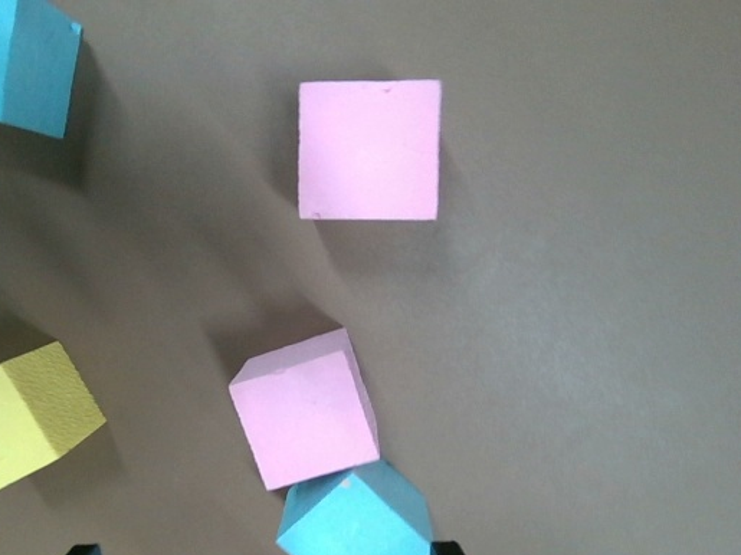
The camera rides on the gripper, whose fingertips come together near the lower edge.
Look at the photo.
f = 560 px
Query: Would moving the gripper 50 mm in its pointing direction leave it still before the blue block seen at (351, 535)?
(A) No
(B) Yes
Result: (B)
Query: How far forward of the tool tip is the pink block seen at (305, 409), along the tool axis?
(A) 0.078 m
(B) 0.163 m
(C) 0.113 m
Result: (C)
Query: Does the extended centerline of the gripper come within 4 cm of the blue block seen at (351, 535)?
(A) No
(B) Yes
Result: (A)
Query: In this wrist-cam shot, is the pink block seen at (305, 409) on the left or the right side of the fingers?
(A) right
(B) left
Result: (A)
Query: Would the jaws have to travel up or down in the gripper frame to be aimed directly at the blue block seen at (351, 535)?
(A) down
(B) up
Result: (A)
